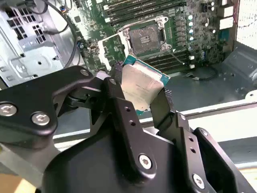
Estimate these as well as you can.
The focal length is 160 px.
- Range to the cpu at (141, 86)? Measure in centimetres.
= 14.2
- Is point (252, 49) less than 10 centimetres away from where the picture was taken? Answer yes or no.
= no
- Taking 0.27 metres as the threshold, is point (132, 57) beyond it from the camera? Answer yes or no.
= no
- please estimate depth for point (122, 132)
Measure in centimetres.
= 7.2
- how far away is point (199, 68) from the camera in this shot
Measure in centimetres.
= 36.3
